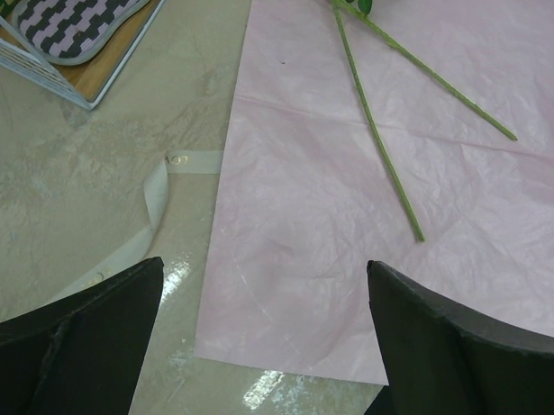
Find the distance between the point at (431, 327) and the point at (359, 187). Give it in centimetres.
30.1 cm
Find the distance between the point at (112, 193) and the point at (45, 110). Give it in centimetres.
11.4 cm
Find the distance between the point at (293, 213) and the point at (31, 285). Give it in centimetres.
26.4 cm
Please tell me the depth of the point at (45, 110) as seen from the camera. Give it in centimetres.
36.5 cm
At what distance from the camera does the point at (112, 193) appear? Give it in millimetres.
358 mm
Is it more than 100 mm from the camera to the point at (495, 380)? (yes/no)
no
